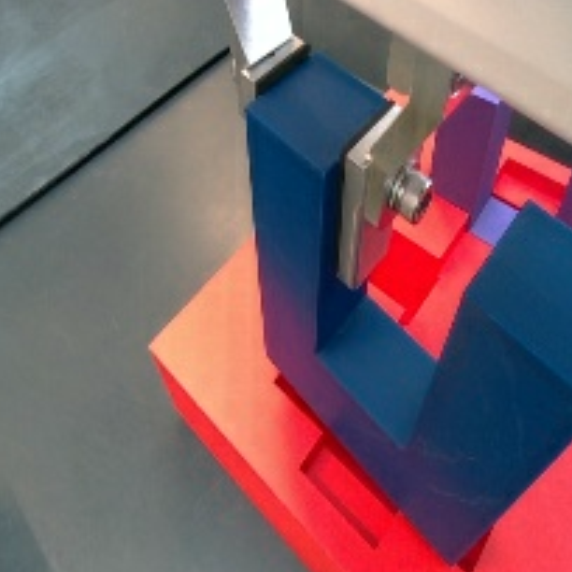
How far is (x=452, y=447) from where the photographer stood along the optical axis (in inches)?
5.00

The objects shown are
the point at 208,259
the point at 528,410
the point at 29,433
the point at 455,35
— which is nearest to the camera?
the point at 455,35

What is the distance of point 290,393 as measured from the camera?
0.745 ft

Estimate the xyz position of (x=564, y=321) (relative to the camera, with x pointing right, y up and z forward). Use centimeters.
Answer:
(6.1, -0.6, 9.4)

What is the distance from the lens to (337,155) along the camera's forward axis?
12.0cm

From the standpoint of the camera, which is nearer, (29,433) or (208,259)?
(29,433)

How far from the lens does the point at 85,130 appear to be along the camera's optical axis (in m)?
0.41

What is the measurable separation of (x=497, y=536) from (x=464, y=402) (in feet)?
0.27

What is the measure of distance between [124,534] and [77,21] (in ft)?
1.16

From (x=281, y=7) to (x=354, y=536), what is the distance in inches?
5.81

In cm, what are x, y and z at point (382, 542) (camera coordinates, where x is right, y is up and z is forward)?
(3.9, -7.7, 17.1)

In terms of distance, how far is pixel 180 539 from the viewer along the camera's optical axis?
9.11 inches

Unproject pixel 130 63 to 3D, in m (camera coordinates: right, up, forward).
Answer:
(-0.151, 0.162, 0.432)

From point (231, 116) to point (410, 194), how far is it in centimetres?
33.8

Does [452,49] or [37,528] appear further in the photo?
[37,528]

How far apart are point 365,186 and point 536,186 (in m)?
0.21

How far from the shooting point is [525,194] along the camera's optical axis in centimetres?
27.6

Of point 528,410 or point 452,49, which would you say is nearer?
point 452,49

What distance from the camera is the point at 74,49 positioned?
411 mm

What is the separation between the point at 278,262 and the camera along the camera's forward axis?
0.508 ft

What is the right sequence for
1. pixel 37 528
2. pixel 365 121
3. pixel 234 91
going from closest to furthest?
pixel 365 121, pixel 37 528, pixel 234 91

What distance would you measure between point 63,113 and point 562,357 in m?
0.42

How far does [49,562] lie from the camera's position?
0.23 metres
